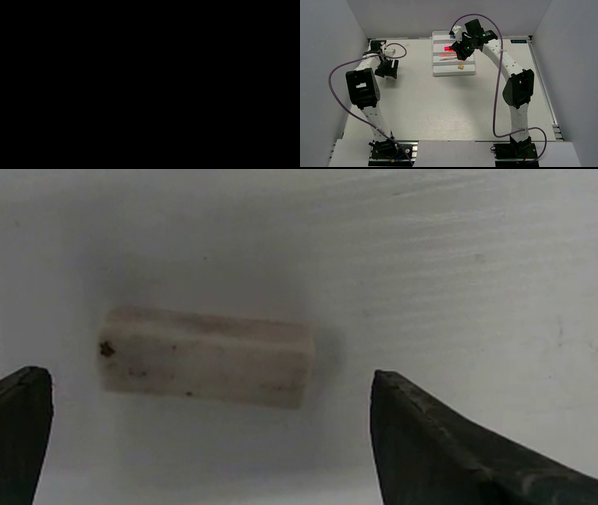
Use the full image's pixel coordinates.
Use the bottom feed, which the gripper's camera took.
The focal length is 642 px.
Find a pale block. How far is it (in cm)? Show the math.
Location: (206, 357)
Edge pixels: (98, 346), (311, 367)
Apparent size = √((311 − 98)² + (367 − 346)²) = 214 px
Real size ≈ 5.3 cm
Distance = focal length × real size / apparent size = 642 × 5.3 / 214 = 15.9 cm
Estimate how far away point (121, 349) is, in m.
0.158
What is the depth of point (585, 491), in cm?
7.9
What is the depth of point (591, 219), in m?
0.153
